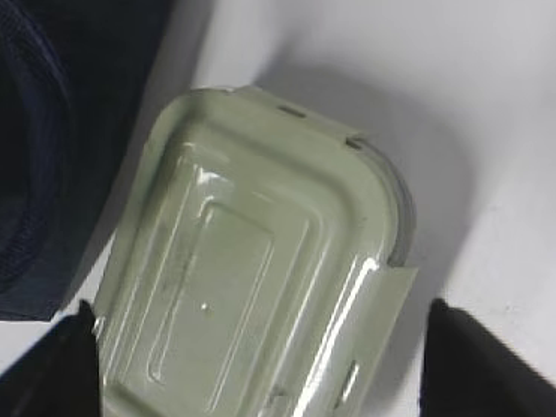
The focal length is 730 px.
Query: Estimate the distance that separates point (420, 68) and point (423, 240). I need it in centimetres.
Result: 6.5 cm.
Query: Estimate the distance that separates the lunch box near (219, 275) and point (147, 86). I need it in centimetres.
Result: 12.9 cm.
Query: Estimate the distance that separates point (316, 281) and point (104, 204). I need it in centimetres.
Result: 14.1 cm.
Query: Estimate the distance that separates point (168, 252) and point (369, 66). I need it in centimetres.
Result: 10.7 cm.
